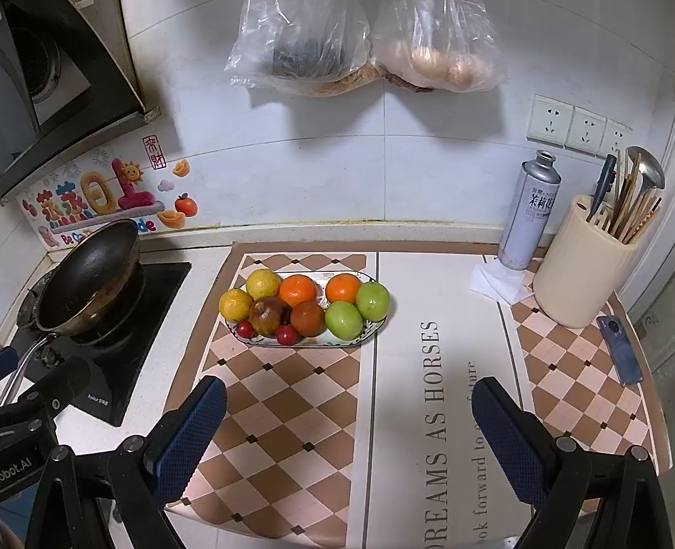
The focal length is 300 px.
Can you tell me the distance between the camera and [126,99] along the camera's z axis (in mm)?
344

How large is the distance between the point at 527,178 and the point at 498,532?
20.84 inches

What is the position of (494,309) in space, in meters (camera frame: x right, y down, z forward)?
(0.272, 0.059, 0.476)

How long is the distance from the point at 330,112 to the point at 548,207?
0.406 meters

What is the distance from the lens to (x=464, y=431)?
340 millimetres

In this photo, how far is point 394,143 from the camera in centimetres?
48.4

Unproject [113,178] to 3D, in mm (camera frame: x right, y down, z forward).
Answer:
(-537, -238, 556)

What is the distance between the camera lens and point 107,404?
0.392m

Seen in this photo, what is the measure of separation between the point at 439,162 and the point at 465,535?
57.6 cm

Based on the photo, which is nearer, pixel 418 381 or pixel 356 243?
pixel 418 381

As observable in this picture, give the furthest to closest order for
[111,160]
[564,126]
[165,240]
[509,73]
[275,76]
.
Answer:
[165,240]
[111,160]
[564,126]
[509,73]
[275,76]

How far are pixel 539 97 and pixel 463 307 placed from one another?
39.9 centimetres

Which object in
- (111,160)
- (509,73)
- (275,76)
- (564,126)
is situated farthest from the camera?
(111,160)

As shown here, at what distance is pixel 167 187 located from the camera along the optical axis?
1.902 feet

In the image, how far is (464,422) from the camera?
34.9 centimetres

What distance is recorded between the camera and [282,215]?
0.619 metres

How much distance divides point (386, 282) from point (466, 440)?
0.307m

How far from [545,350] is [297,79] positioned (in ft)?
1.796

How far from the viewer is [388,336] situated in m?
0.463

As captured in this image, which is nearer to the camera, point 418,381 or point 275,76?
point 275,76

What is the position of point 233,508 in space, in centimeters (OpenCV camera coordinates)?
(-13.9, 29.9, 28.8)

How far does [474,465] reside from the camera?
304mm

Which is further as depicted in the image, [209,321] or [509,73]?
[209,321]
